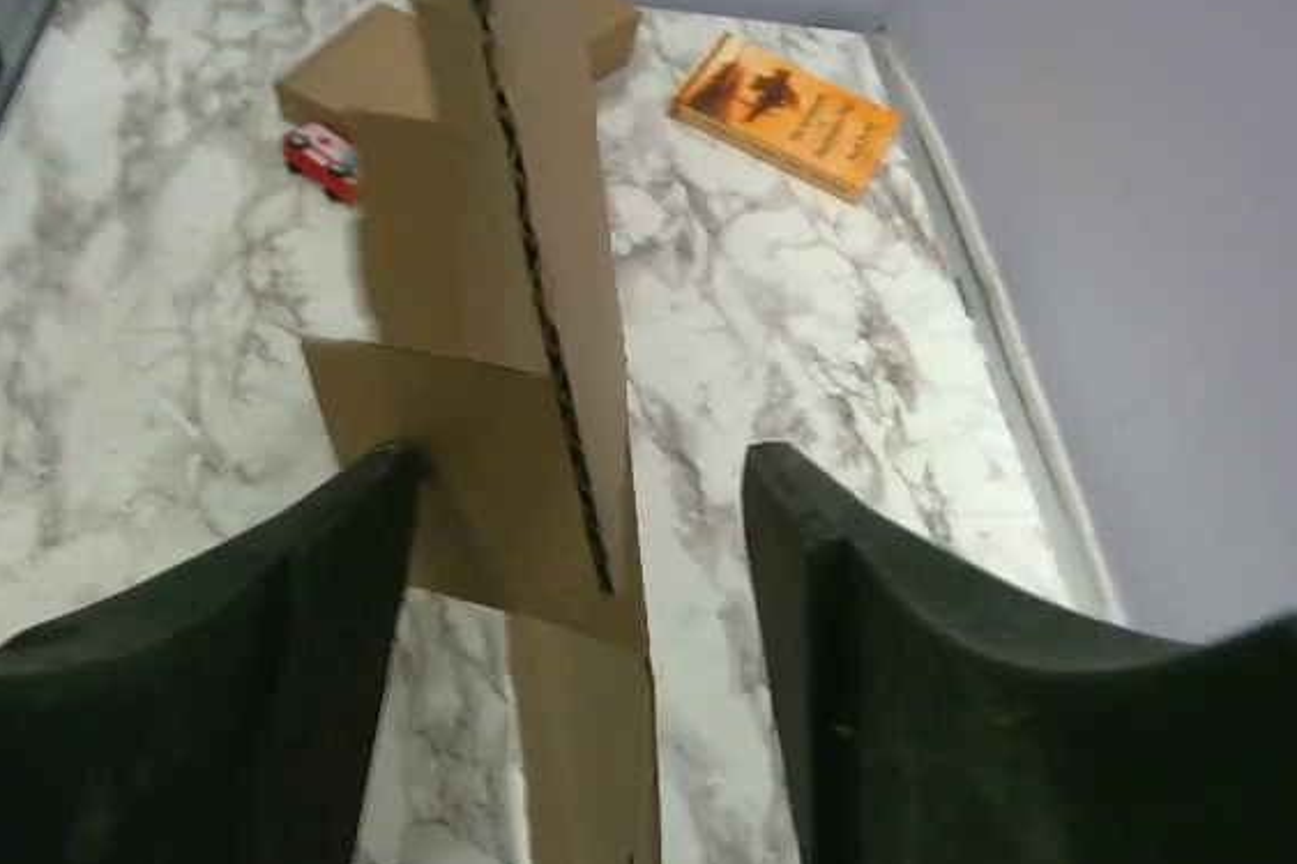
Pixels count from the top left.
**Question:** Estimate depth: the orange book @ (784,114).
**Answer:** 0.759 meters

